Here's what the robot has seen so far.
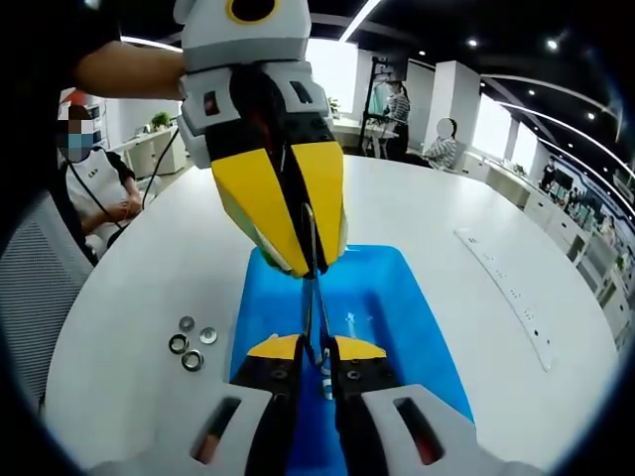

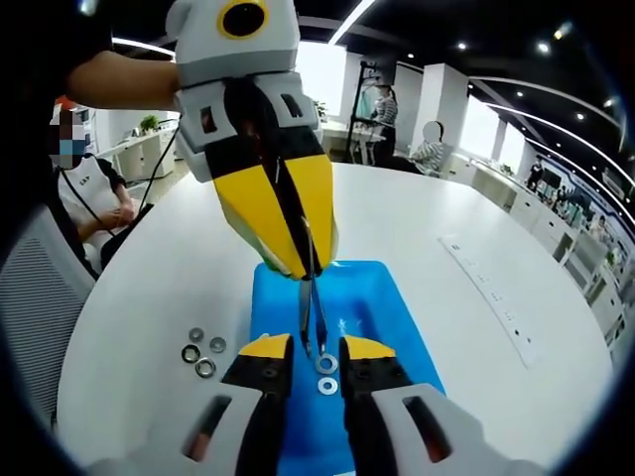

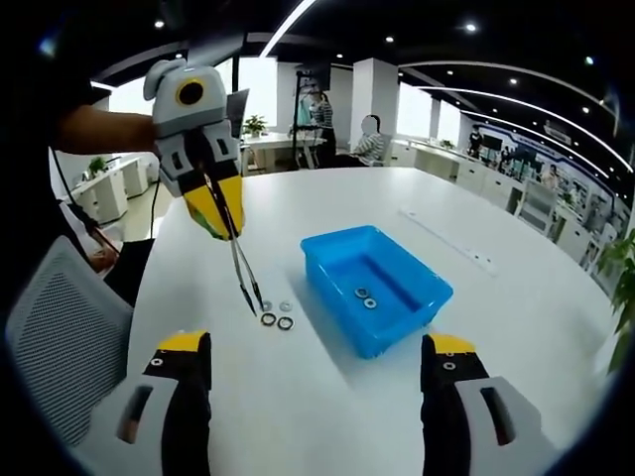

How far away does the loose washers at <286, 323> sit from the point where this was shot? Estimated at 22.3cm.
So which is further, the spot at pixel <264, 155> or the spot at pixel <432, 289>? Looks like the spot at pixel <264, 155>.
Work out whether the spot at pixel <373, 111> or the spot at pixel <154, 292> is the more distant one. I think the spot at pixel <373, 111>.
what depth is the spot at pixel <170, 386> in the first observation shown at Roughly 9.8cm.
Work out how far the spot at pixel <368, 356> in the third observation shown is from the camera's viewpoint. 18.2cm from the camera.
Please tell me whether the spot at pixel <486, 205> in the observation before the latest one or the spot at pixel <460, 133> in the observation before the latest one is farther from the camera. Probably the spot at pixel <460, 133> in the observation before the latest one.
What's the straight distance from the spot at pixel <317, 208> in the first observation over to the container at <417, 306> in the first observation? About 11.0cm apart.
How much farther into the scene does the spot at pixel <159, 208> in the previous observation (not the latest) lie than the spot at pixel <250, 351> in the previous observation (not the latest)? Around 25.4cm deeper.
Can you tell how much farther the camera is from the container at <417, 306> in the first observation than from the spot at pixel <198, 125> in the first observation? Looks like 6.4cm.
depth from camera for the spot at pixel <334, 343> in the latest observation Approximately 20.4cm.
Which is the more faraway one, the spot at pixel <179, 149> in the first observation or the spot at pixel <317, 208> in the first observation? The spot at pixel <179, 149> in the first observation is further.
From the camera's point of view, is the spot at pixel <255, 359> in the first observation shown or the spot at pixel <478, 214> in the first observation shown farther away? The spot at pixel <478, 214> in the first observation shown is more distant.
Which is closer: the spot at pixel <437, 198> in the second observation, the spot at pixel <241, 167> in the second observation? That's the spot at pixel <241, 167> in the second observation.
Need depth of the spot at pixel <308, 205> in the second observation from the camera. Maybe 8.0cm.
